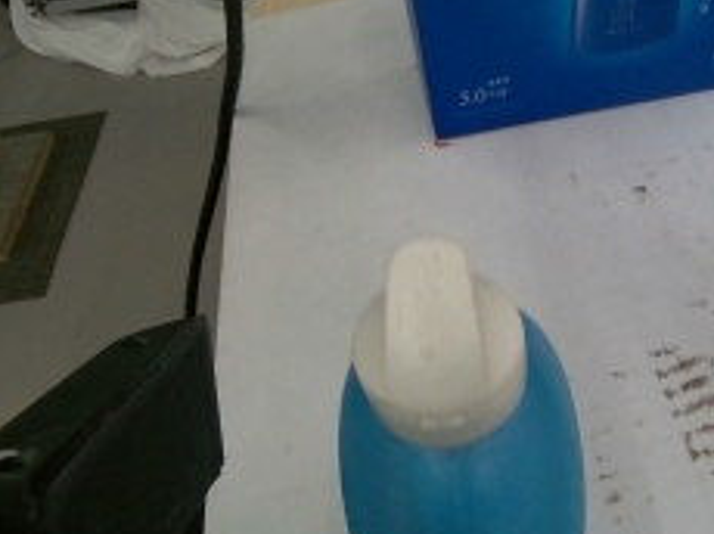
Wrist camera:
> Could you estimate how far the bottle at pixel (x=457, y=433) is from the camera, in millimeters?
123 mm
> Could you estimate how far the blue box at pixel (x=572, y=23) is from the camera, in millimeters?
402 mm
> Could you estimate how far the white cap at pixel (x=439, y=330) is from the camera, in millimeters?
119 mm
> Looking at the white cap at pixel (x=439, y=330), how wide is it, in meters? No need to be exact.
0.03 m
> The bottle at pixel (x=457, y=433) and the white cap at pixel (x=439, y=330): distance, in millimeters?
20 mm
